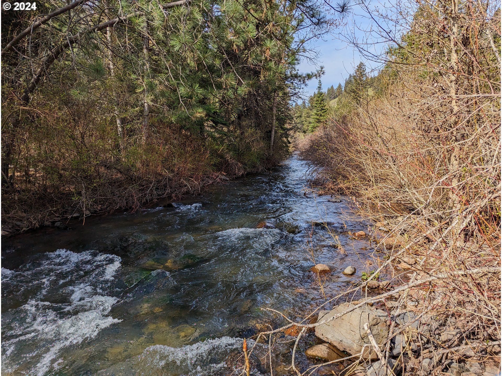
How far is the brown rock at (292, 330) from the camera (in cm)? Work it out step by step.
Edge pixels: (284, 331), (300, 331)
True size: about 20.4 cm
Apparent size = 300 - 284 = 16 px
Focal length: about 270 px
Distance from the camera = focal length * true size / apparent size = 270 * 20.4 / 16 = 344.2 cm
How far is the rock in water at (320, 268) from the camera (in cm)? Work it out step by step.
Edge pixels: (310, 269), (330, 269)
True size: about 36.2 cm
Apparent size = 330 - 310 = 20 px
Distance from the camera = focal length * true size / apparent size = 270 * 36.2 / 20 = 488.7 cm
